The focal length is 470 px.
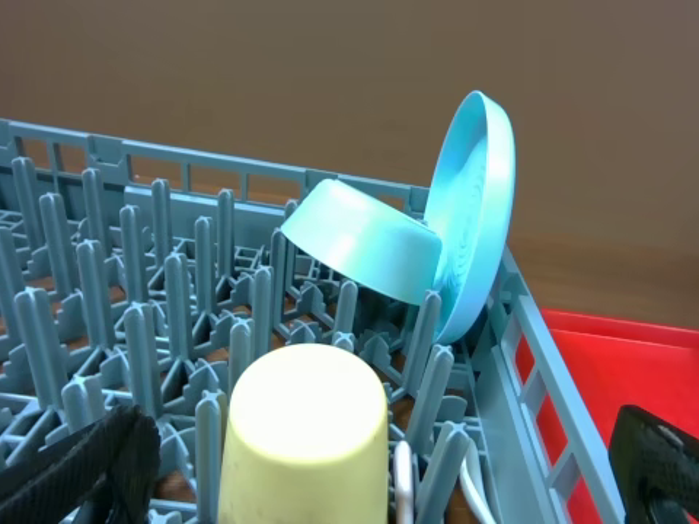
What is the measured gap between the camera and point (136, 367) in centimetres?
26.7

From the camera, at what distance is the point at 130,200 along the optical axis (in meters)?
0.430

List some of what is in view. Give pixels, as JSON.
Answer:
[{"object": "rack", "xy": [6, 219]}, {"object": "yellow cup", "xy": [306, 428]}]

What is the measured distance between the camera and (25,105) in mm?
576

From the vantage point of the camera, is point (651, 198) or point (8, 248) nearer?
point (8, 248)

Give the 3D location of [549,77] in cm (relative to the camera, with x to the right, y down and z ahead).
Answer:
(22.6, -20.8, 51.5)

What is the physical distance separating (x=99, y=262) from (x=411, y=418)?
217mm

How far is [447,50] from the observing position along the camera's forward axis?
1.671 feet

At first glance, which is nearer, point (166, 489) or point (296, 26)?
point (166, 489)

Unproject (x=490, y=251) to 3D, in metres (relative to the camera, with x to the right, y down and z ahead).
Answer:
(0.080, -0.006, 0.263)

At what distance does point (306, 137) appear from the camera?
57.1 centimetres

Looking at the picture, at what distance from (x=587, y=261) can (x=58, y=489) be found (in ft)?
1.918

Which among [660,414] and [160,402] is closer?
[160,402]

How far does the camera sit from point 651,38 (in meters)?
0.486

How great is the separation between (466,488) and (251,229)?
281 mm

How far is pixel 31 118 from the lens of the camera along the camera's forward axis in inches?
22.97

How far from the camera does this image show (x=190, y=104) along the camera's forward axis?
1.835 ft

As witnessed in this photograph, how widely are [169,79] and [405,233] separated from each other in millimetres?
394
